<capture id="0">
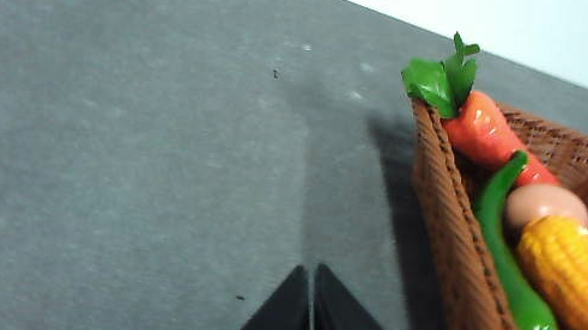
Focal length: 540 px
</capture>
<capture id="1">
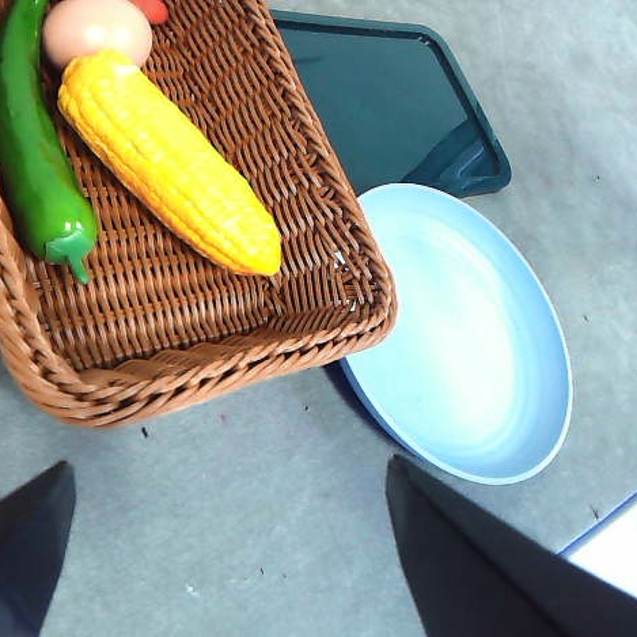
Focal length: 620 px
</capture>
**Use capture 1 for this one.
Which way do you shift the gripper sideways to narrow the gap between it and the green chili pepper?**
left

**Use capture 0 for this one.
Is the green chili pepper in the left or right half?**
right

